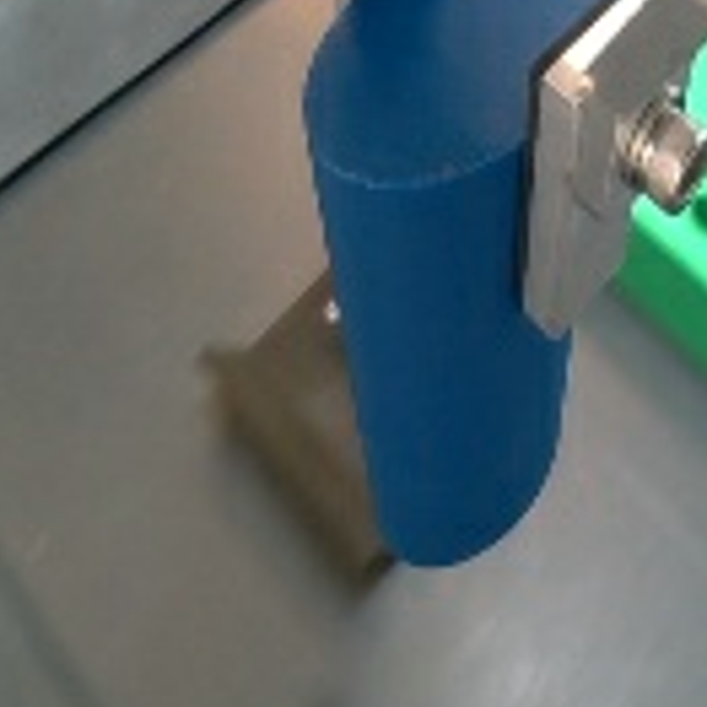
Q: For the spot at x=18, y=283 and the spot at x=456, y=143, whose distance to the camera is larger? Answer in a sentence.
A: Of the spot at x=18, y=283 and the spot at x=456, y=143, the more distant from the viewpoint is the spot at x=18, y=283.
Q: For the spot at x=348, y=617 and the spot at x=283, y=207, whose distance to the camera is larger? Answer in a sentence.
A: Of the spot at x=348, y=617 and the spot at x=283, y=207, the more distant from the viewpoint is the spot at x=283, y=207.
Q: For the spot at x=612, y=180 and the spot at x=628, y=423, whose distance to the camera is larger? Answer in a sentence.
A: Of the spot at x=612, y=180 and the spot at x=628, y=423, the more distant from the viewpoint is the spot at x=628, y=423.
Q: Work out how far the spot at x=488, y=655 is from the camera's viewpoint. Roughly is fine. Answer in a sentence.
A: Along the camera's viewing axis, the spot at x=488, y=655 is 398 mm out.
